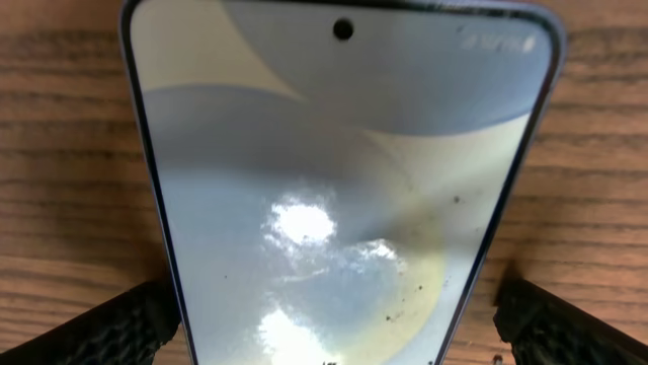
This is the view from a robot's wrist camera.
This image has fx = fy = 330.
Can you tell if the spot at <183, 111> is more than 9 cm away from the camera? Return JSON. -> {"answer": false}
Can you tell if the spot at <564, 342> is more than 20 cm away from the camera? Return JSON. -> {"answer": false}
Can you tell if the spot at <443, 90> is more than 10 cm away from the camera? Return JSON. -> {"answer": false}
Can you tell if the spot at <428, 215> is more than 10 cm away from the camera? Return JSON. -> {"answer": false}
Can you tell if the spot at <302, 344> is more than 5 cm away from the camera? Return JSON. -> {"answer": true}
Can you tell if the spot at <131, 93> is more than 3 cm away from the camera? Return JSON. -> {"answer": true}
